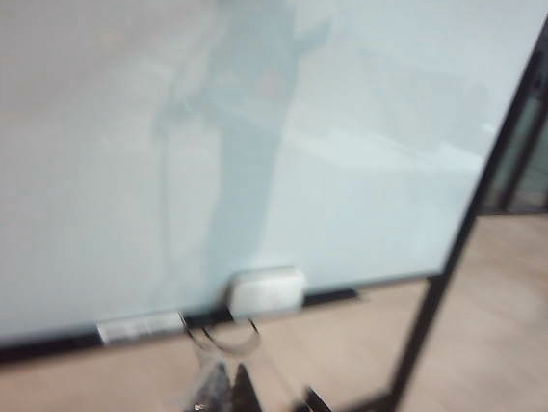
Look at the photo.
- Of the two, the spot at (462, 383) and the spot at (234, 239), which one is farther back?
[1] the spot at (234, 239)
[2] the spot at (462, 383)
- 2
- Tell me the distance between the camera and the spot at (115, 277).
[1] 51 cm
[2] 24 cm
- 1
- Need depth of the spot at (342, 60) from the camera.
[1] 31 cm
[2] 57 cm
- 2
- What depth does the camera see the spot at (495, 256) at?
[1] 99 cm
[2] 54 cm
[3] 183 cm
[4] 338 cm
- 4
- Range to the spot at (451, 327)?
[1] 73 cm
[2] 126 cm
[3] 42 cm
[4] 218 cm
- 4
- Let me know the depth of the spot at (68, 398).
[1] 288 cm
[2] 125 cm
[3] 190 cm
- 2
